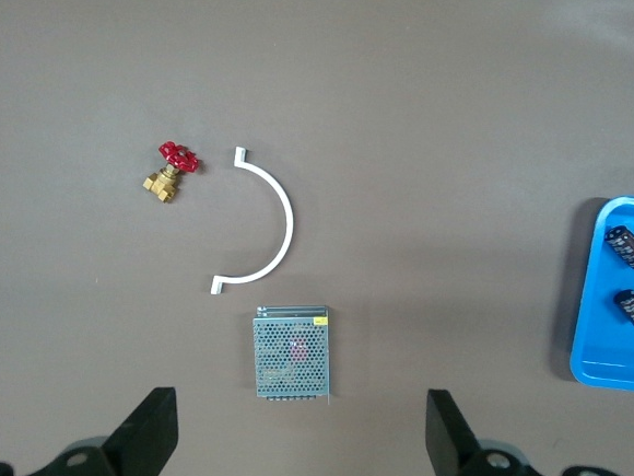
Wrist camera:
Input: Camera distance of the spot at pixel 404,130?
Output: Its depth is about 57 cm.
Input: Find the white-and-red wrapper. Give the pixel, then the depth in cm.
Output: The camera can't see the white-and-red wrapper from here.
Input: Any idea how far the spot at pixel 591,292 is from the spot at pixel 22,370?
Output: 80 cm or so.
Input: Point to the red-handled brass valve, then give the depth in cm.
Output: 173,171, 56 cm
Input: Point to a white curved bracket.
Output: 289,219
